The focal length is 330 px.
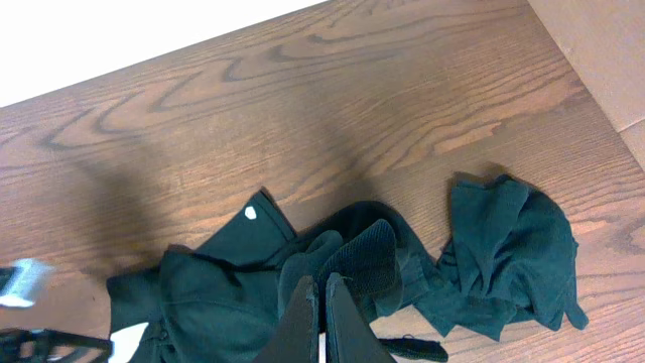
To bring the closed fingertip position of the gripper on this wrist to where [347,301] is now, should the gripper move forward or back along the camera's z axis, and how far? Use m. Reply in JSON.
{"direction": "back", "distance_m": 0.020}

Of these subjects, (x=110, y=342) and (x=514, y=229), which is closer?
(x=110, y=342)

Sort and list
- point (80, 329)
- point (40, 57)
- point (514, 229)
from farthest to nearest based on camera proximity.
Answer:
1. point (40, 57)
2. point (80, 329)
3. point (514, 229)

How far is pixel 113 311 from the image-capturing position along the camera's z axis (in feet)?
1.511

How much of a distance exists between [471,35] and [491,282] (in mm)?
414

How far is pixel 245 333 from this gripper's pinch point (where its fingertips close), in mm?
383

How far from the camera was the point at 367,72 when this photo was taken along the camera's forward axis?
55.7 centimetres

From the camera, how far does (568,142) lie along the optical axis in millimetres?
499

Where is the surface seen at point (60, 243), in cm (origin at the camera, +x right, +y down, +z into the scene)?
(-40.8, 10.0, 51.1)

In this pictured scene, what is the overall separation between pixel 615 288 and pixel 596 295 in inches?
1.10

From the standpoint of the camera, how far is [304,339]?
0.061 m

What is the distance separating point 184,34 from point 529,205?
604mm

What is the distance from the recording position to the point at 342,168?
51.3 cm

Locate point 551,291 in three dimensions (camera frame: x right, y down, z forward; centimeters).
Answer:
(27.8, 13.4, 38.7)

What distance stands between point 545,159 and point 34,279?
25.72 inches

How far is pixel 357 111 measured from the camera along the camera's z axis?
538mm

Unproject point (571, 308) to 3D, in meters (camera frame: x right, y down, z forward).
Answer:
(0.329, 0.167, 0.422)

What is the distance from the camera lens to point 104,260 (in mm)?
498

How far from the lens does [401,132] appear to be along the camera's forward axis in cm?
52.2

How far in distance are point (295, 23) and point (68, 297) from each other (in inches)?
22.87

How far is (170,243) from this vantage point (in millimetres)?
498

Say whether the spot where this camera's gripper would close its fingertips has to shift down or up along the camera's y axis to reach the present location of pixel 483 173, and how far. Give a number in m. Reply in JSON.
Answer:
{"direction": "up", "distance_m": 0.044}

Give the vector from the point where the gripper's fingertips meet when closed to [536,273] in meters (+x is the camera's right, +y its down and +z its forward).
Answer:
(0.254, 0.075, 0.283)

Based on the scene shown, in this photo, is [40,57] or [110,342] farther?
[40,57]

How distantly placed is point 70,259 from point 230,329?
289 mm

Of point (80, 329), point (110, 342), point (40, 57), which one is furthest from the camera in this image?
point (40, 57)
